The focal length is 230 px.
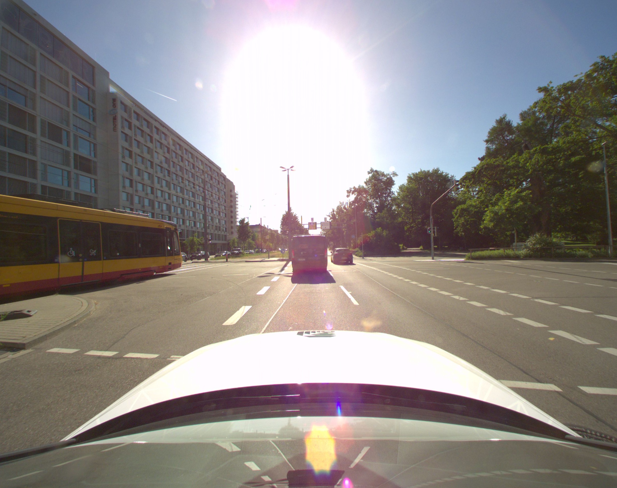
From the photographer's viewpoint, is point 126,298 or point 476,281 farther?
point 476,281

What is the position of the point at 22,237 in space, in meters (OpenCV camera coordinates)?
(-9.16, -0.15, 7.29)

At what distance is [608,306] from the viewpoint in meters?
5.24

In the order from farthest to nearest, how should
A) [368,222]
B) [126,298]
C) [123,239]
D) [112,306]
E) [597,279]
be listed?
[368,222] → [123,239] → [597,279] → [126,298] → [112,306]

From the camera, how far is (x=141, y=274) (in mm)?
11687

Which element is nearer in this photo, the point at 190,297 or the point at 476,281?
the point at 190,297

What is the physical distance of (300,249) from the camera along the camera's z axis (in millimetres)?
12597

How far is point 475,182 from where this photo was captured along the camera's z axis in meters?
28.3

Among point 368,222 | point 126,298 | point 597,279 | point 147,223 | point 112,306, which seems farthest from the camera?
point 368,222

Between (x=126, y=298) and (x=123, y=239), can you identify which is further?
(x=123, y=239)

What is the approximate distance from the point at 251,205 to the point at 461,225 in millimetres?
27688

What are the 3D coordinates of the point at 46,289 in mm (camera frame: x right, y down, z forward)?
(-9064, 1556, 7845)

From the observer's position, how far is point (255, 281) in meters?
10.3

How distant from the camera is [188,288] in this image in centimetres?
883

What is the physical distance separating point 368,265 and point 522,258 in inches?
492

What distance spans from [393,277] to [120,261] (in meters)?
12.5

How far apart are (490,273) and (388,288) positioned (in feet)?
21.6

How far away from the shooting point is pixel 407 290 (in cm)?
765

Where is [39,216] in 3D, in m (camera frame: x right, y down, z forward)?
(-9.11, -0.86, 7.68)

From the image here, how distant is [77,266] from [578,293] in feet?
54.2

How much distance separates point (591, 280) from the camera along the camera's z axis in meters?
8.42

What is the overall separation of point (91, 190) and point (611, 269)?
60.0m

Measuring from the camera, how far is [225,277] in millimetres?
11825
